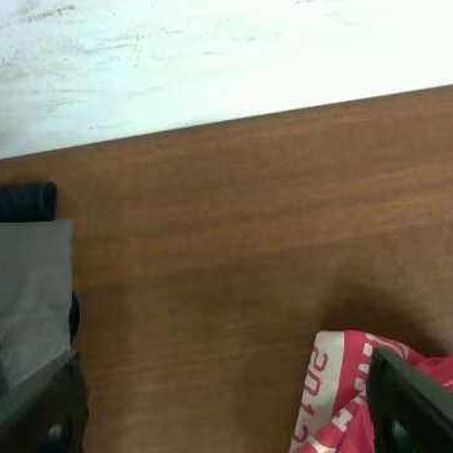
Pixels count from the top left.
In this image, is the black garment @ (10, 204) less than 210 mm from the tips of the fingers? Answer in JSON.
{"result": false}
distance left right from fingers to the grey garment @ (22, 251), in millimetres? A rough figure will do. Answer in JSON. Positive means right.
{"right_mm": -164}
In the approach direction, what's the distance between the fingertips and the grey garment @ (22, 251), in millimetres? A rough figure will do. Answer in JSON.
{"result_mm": 211}
